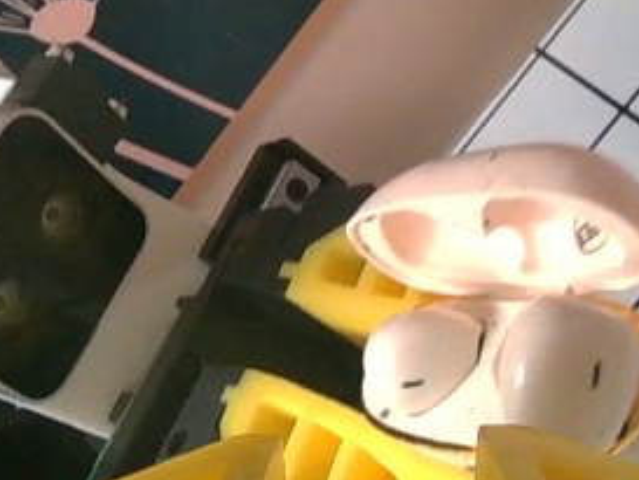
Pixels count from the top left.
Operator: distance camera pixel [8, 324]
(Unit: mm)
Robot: The depth is 177 mm.
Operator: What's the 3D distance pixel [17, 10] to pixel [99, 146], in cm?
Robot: ~43.5 cm
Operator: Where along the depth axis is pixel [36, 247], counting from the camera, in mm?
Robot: The camera is 180 mm from pixel [36, 247].
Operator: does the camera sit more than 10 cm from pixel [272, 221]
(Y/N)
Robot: Y
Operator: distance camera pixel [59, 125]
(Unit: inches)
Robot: Around 7.2 in.
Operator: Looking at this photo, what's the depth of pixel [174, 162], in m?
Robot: I'd estimate 0.663 m.
